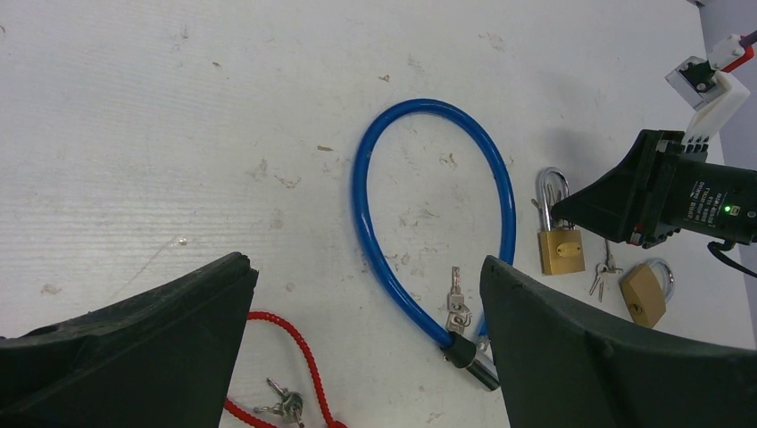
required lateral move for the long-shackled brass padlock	Right
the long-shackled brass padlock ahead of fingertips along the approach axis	15.2 cm
